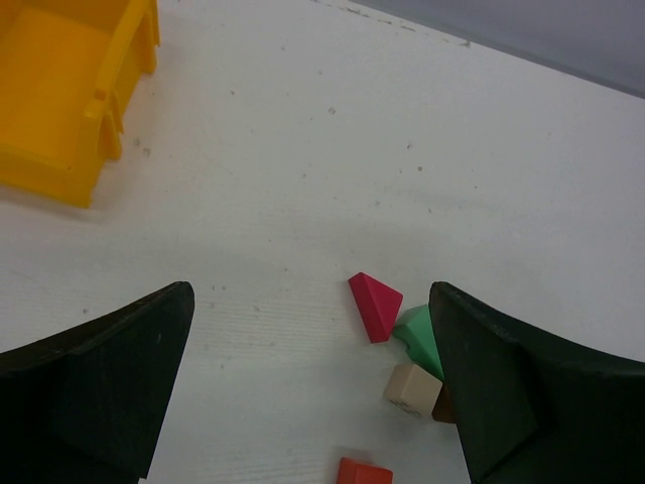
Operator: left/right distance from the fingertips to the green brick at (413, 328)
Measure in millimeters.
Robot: 78 millimeters to the right.
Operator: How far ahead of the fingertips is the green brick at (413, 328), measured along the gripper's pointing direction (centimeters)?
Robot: 8.2 centimeters.
